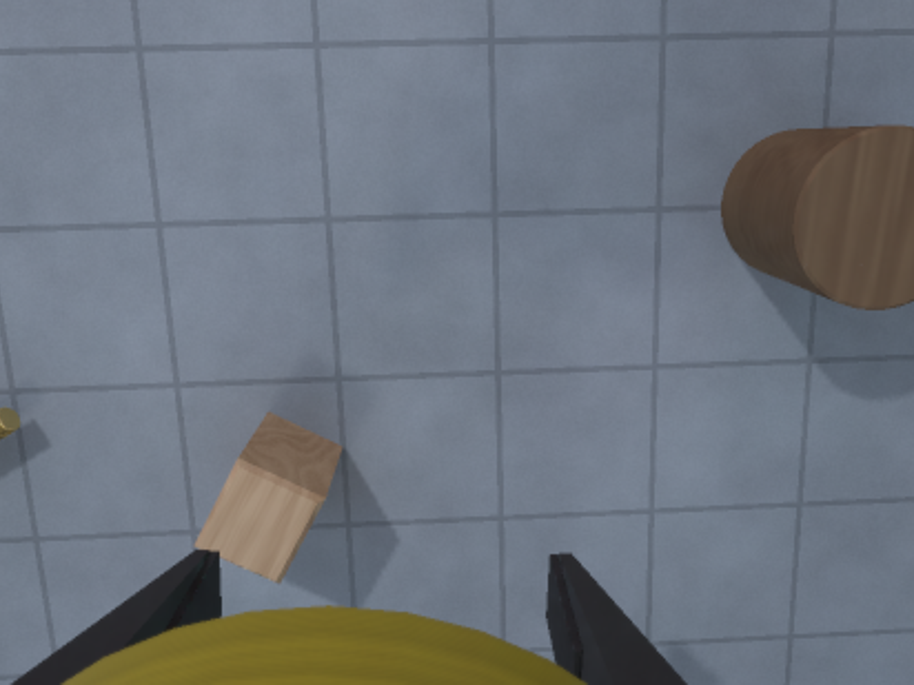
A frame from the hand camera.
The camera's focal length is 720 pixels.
Prompt: how far till the fingertips are even with the spot at pixel (138, 519)
[millimetres] Return JSON.
Response: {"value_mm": 84}

Prompt: how much sideways and how much vertical for the gripper to target the cylinder
[millimetres] Return JSON. Count right and down as positive.
Response: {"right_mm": 108, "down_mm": -69}

Prompt: what's the forward distance to the cylinder from the fingertips along the gripper's pointing direction
[millimetres] Return JSON.
Response: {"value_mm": 39}

Prompt: The block, left of the hand or right of it? Return JSON.
Response: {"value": "left"}

